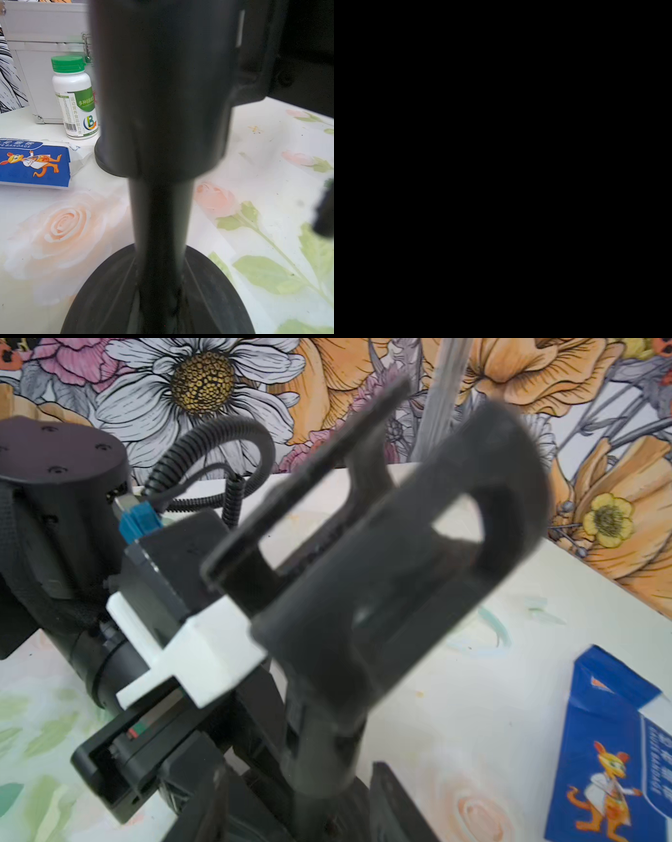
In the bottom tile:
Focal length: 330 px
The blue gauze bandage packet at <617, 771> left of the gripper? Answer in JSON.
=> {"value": false}
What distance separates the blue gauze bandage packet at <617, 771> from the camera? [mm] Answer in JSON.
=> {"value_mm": 200}
